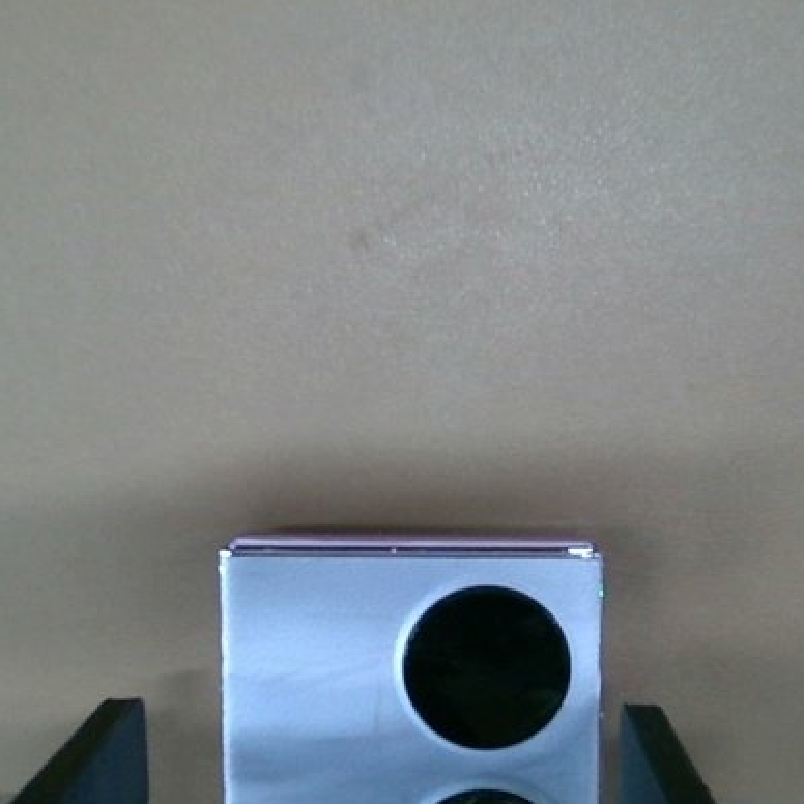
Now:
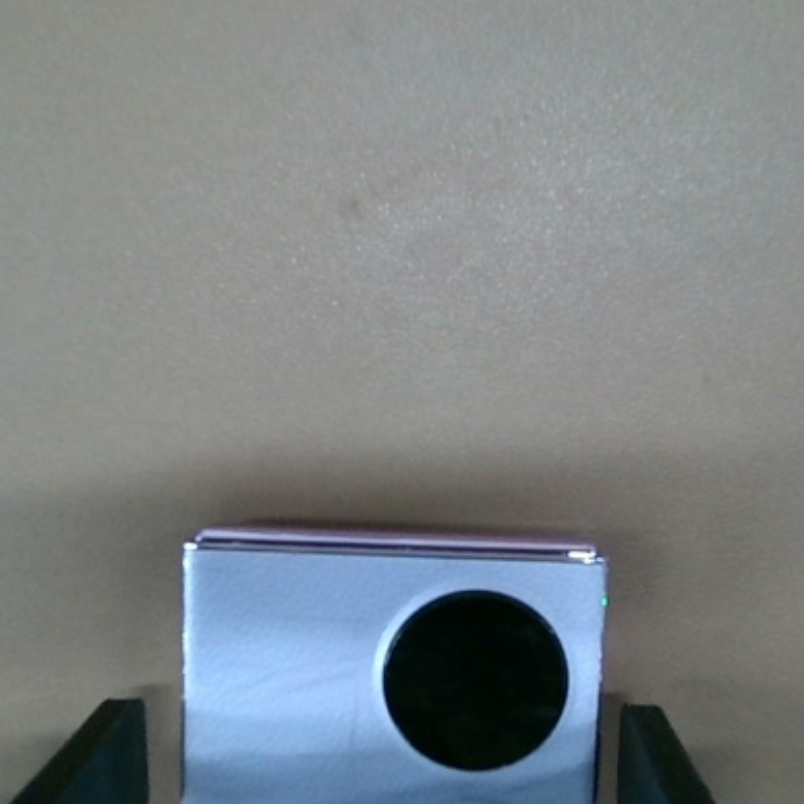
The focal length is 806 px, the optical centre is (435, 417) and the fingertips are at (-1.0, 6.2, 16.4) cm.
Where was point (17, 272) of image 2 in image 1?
[59, 309]
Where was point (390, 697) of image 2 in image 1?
[410, 685]
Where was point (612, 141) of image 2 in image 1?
[597, 172]
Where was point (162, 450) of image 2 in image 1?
[195, 467]
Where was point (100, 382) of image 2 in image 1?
[137, 406]
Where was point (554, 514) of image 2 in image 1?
[554, 514]
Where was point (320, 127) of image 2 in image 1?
[329, 168]
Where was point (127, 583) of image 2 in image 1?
[164, 586]
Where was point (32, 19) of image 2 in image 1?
[64, 79]
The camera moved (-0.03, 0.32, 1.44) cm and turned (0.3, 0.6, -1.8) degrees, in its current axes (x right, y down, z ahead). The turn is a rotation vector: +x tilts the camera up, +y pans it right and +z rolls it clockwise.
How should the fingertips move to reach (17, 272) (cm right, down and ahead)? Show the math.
Same point in image 1: (59, 309)
Lens distortion: small
Without the rotation = (59, 309) rotated by (-0.3, -0.6, 1.8) degrees = (52, 301)
Parallax in x = 52 - 17 = 35 px
Pixels from centre = 52 - 435 = -383 px
Depth = (focal length * move right - pixels from centre * move ahead) / parallax = (806 * (-0.03) - (-383) * 1.44) / 35 = (-24.18 - (-551.52)) / 35 = 527.34 / 35 = 15.1 cm
Right of the camera = (x - centre x) * depth / focal length = (17 - 435) * 15.1 / 806 = -7.8 cm
Down from the camera = (y - centre y) * depth / focal length = (272 - 417) * 15.1 / 806 = -2.7 cm
Offset = (right, down, depth) - fingertips = (-7.8, -2.7, 15.1) - (-1.0, 6.2, 16.4) = (-6.8, -8.9, -1.3) cm
Between the fingers? no
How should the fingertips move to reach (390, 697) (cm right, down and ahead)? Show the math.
Same point in image 1: (410, 685)
Lens distortion: small
Without the rotation = (410, 685) rotated by (-0.3, -0.6, 1.8) degrees = (393, 689)
Parallax in y = 689 - 697 = -8 px, too small to triangulate
Depth by eye ≈ 13.8 cm
Right of the camera = (x - centre x) * depth / focal length = (390 - 435) * 13.8 / 806 = -0.8 cm
Down from the camera = (y - centre y) * depth / focal length = (697 - 417) * 13.8 / 806 = 4.8 cm
Offset = (right, down, depth) - fingertips = (-0.8, 4.8, 13.8) - (-1.0, 6.2, 16.4) = (0.2, -1.4, -2.6) cm
Between the fingers? maybe
